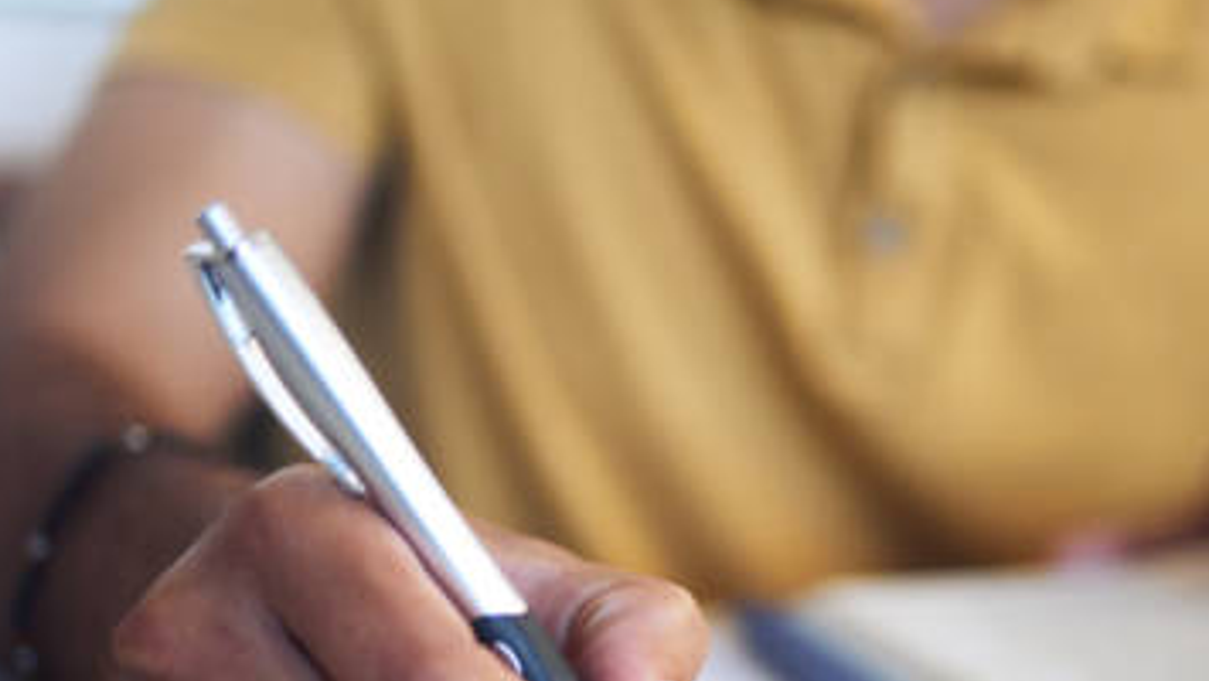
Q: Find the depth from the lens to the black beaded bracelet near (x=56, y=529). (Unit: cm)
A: 37.5
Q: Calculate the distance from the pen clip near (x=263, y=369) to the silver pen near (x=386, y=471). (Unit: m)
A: 0.026
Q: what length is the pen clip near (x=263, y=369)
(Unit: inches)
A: 1.7
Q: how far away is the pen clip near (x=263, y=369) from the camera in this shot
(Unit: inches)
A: 10.6
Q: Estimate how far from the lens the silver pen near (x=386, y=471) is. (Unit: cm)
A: 26.2
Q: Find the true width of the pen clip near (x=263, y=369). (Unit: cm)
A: 0.4
